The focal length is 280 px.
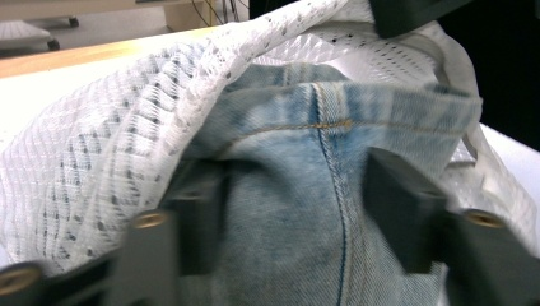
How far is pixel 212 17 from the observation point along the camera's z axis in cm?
151.2

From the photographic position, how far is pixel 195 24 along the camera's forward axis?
158.3 centimetres

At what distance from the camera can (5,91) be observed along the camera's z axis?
0.283 metres

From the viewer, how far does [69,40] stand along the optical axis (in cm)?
150.5

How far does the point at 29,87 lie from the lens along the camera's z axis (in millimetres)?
292

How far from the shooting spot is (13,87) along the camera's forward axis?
0.288m

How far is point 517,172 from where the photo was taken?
0.289 meters

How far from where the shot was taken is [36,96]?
28.4cm

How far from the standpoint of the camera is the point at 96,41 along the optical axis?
1539 mm
